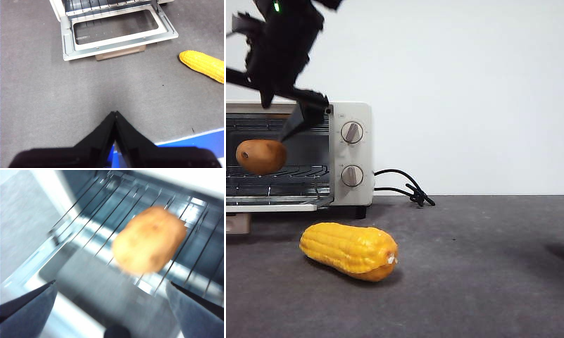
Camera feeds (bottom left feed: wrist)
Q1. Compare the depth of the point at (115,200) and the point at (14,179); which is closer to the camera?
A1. The point at (115,200)

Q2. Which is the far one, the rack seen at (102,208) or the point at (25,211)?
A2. The point at (25,211)

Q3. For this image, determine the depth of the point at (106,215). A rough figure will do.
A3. 30 cm

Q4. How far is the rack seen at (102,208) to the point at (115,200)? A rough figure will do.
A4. 3 cm

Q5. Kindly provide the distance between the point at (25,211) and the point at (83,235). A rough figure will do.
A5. 20 cm

